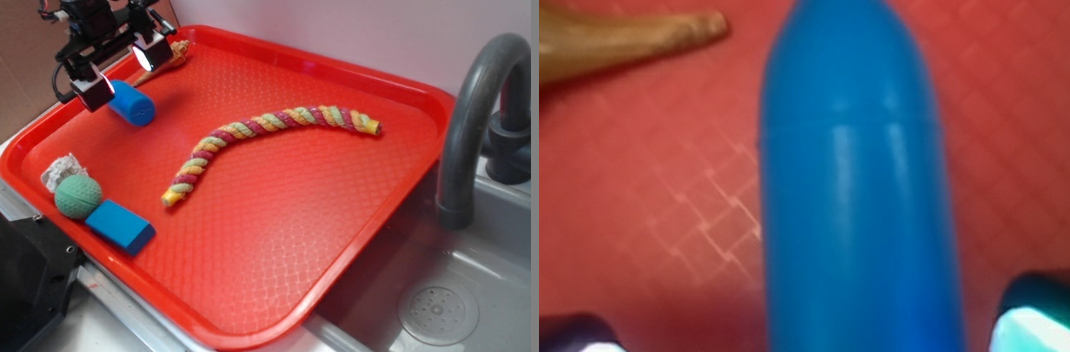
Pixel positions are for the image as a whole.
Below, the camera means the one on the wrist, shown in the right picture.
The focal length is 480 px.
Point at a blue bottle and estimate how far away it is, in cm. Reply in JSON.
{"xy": [859, 216], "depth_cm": 8.0}
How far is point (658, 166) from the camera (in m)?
0.11
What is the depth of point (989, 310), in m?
0.10
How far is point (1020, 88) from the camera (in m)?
0.11
